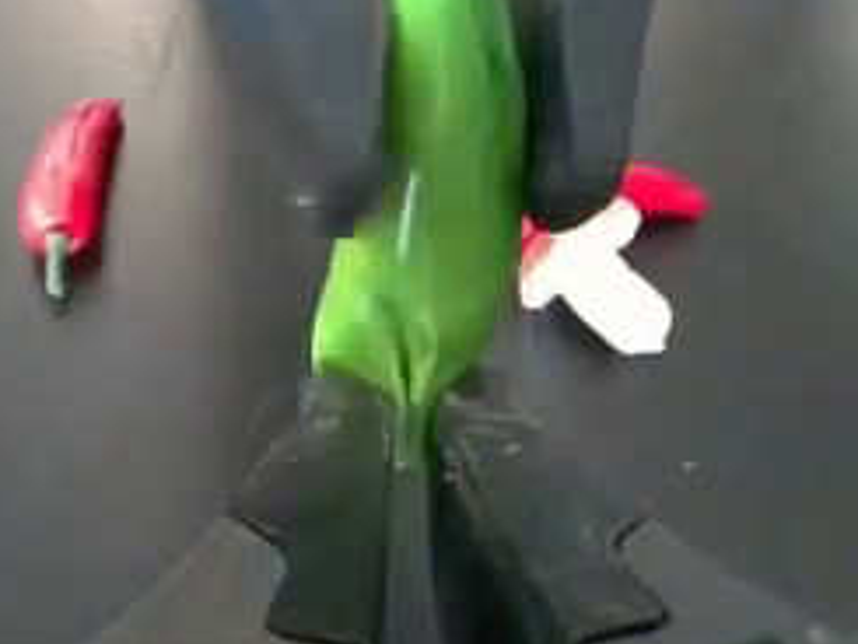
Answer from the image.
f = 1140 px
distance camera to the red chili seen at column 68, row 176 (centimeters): 25.6
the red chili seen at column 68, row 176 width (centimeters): 1.9
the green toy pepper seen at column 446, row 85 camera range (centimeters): 9.7
